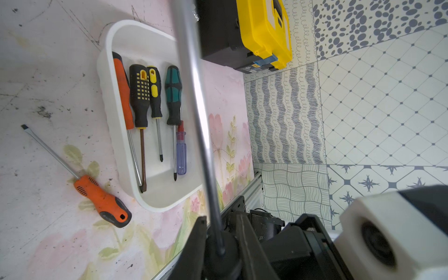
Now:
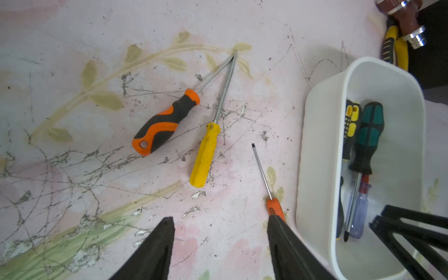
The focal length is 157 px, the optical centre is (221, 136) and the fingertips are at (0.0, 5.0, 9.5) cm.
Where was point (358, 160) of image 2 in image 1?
[170, 115]
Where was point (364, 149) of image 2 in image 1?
[172, 106]
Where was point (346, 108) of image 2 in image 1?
[137, 71]
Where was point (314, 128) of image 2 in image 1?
[106, 93]
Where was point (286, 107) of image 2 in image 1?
[72, 75]
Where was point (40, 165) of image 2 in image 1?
out of view
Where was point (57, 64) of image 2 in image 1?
out of view
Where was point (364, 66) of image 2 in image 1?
[135, 30]
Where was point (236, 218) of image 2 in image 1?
[26, 219]
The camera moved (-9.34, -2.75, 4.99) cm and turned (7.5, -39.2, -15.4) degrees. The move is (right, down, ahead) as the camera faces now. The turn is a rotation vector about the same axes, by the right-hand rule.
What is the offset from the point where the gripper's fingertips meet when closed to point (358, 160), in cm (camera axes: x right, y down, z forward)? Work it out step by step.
In image 1: (170, 115)
Lens distortion: small
With the camera's turn undone = (170, 115) rotated by (-7.5, 39.2, 15.4) degrees = (286, 138)
Parallax in x = 286 - 358 = -72 px
Pixels from centre = 286 - 221 = 65 px
Depth = (focal length * move right - pixels from centre * move ahead) / parallax = (157 * (-9.34) - 65 * 4.99) / (-72) = (-1466.38 - 324.35) / (-72) = -1790.73 / (-72) = 24.9 cm
Right of the camera ~ 21.9 cm
Down from the camera ~ 3.6 cm
From the fingertips = (right, down, depth) - fingertips = (21.9, 3.6, 24.9) - (0.0, 5.0, 9.5) = (21.9, -1.4, 15.4) cm
If I closed now, would that point be between the fingertips? no
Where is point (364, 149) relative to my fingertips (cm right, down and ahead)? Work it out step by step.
In image 1: (172, 106)
Lens distortion: small
With the camera's turn undone = (172, 106) rotated by (-7.5, 39.2, 15.4) degrees = (290, 130)
Parallax in x = 290 - 364 = -74 px
Pixels from centre = 290 - 221 = 69 px
Depth = (focal length * move right - pixels from centre * move ahead) / parallax = (157 * (-9.34) - 69 * 4.99) / (-74) = (-1466.38 - 344.31) / (-74) = -1810.69 / (-74) = 24.5 cm
Right of the camera ~ 22.5 cm
Down from the camera ~ 2.0 cm
From the fingertips = (right, down, depth) - fingertips = (22.5, 2.0, 24.5) - (0.0, 5.0, 9.5) = (22.5, -3.0, 15.0) cm
If I closed now, would that point be between the fingertips? no
